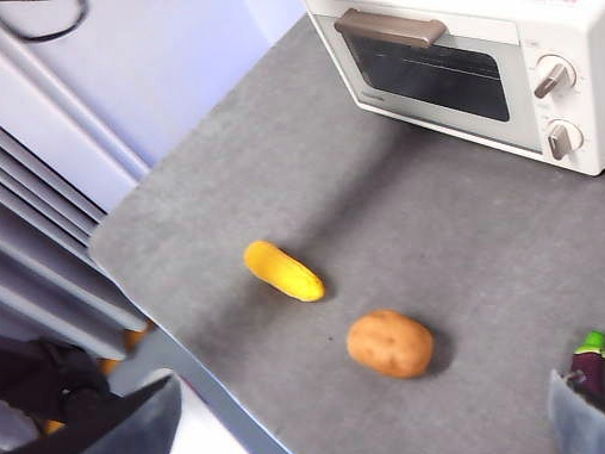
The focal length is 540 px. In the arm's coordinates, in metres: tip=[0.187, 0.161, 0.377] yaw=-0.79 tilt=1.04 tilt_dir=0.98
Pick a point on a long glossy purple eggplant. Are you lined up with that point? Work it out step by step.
Long glossy purple eggplant: pixel (588, 371)
Where the gripper would land, going straight down: below the image
Gap right in the image ≈ 0.082 m
Gap up in the image ≈ 0.150 m
Image right, in the arm's axes = (cos(yaw), sin(yaw)) = (cos(-0.79), sin(-0.79)) = (0.704, -0.710)
Image up, in the arm's axes = (-sin(yaw), cos(yaw)) = (0.710, 0.704)
Move = gap right * image right + gap up * image up = 0.082 * (0.704, -0.710) + 0.150 * (0.710, 0.704) = (0.164, 0.047) m
Goal = tip + move = (0.187, 0.161) + (0.164, 0.047) = (0.351, 0.208) m
Distance to move = sqrt(0.164^2 + 0.047^2) = 0.171 m
Lined up (within 0.02 m)? 0.171 >= 0.02, so no
